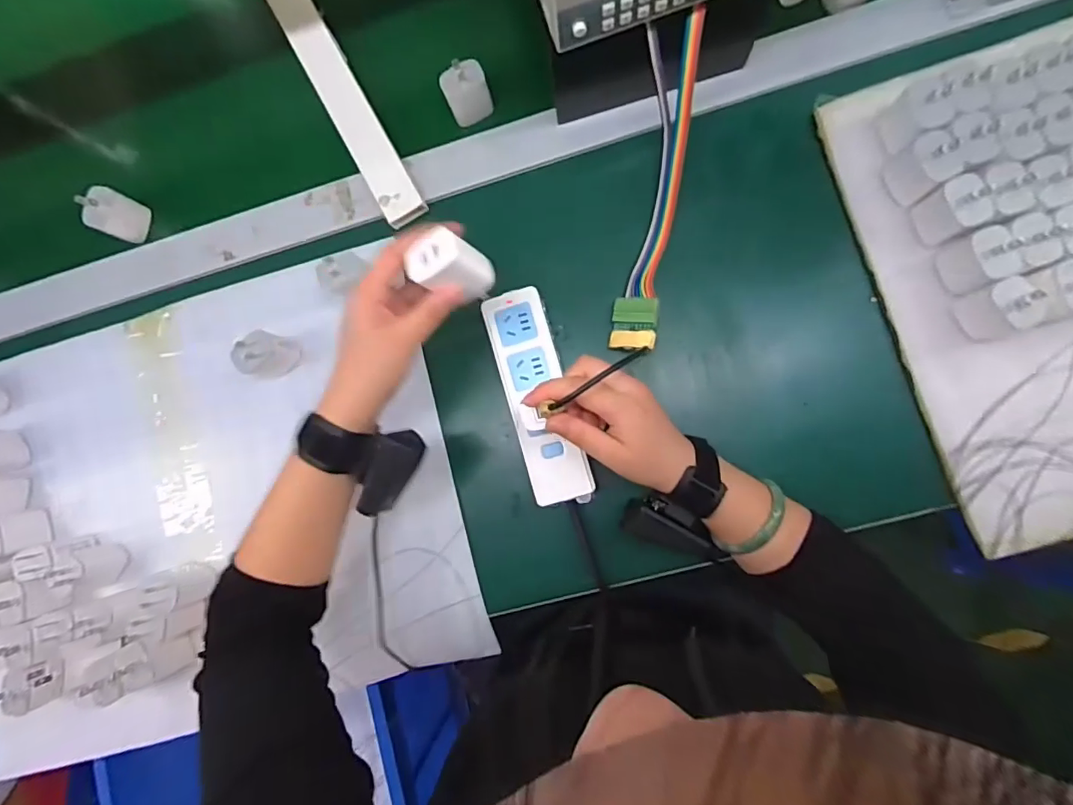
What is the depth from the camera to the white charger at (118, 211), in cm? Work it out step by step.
Opposite edges: (74, 196), (150, 227)
Actual size across the view ≈ 8.4 cm
Apparent size = √((150 - 74)² + (227 - 196)²) = 82 px
Focal length ≈ 530 px
Depth = focal length × actual size / apparent size = 530 × 8.4 / 82 = 54.3 cm
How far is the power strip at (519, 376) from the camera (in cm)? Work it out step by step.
Opposite edges: (509, 290), (569, 501)
Actual size across the view ≈ 19.9 cm
Apparent size = √((569 - 509)² + (501 - 290)²) = 219 px
Depth = focal length × actual size / apparent size = 530 × 19.9 / 219 = 48.2 cm
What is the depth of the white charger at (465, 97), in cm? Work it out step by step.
Opposite edges: (453, 60), (481, 121)
Actual size across the view ≈ 6.4 cm
Apparent size = √((481 - 453)² + (121 - 60)²) = 67 px
Depth = focal length × actual size / apparent size = 530 × 6.4 / 67 = 50.6 cm
